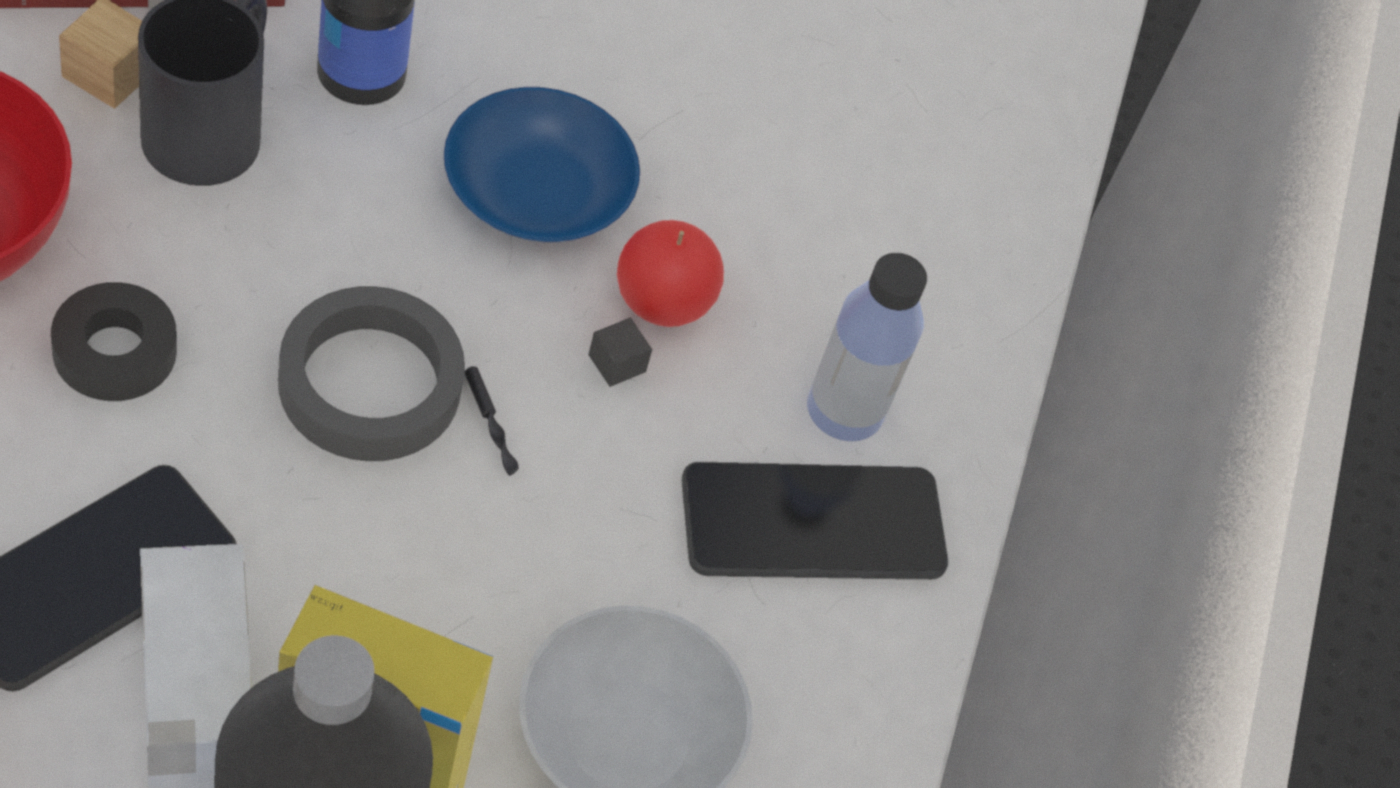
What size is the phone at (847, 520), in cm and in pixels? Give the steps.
True size: about 14.8 cm
Opposite edges: (685, 518), (942, 522)
Size in pixels = sqrt((942 - 685)^2 + (522 - 518)^2) = 257 px
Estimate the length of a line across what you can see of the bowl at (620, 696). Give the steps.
True size: about 12.0 cm
Opposite edges: (519, 696), (748, 696)
Size in pixels = 748 - 519 = 229 px
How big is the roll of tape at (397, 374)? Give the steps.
True size: about 10.2 cm
Opposite edges: (278, 374), (463, 374)
Size in pixels = 463 - 278 = 185 px
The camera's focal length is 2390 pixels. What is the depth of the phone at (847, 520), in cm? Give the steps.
Distance from the camera = focal length * true size / size in pixels = 2390 * 14.8 / 257 = 137.6 cm
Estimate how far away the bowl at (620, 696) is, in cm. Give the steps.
Distance from the camera = focal length * true size / size in pixels = 2390 * 12.0 / 229 = 125.2 cm
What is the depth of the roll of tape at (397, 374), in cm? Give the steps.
Distance from the camera = focal length * true size / size in pixels = 2390 * 10.2 / 185 = 131.8 cm
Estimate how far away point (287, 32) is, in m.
1.487
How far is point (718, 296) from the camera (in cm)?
139.5
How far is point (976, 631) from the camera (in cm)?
133.3
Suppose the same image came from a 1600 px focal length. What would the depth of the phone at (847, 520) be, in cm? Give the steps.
Distance from the camera = focal length * true size / size in pixels = 1600 * 14.8 / 257 = 92.1 cm
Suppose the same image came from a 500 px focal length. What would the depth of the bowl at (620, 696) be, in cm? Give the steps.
Distance from the camera = focal length * true size / size in pixels = 500 * 12.0 / 229 = 26.2 cm
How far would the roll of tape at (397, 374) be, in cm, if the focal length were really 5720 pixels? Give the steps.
Distance from the camera = focal length * true size / size in pixels = 5720 * 10.2 / 185 = 315.4 cm
